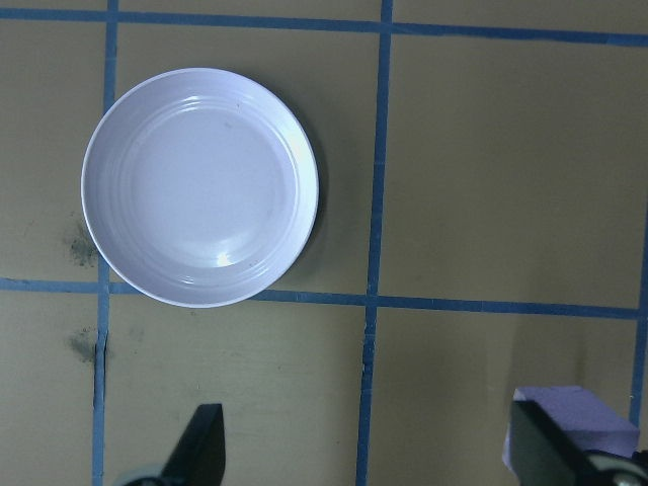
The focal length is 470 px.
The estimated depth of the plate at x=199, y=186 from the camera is 408 millimetres.
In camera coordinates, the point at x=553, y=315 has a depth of 409 millimetres.
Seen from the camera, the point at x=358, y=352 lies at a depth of 413 millimetres.
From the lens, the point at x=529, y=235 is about 407 millimetres away.
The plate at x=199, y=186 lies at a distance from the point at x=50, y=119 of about 146 millimetres.
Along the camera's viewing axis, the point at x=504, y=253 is 408 millimetres out.
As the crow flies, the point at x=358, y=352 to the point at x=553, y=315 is 173 millimetres.
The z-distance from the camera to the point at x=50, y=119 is 411 millimetres.
